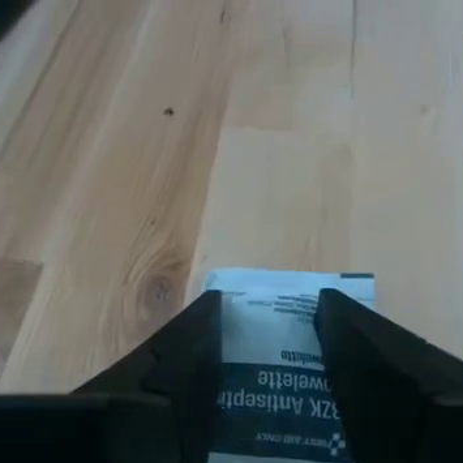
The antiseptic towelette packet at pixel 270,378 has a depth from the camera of 9.9 cm.
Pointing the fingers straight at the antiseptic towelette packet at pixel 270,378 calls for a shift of 0.2 cm to the left and 0.9 cm down.
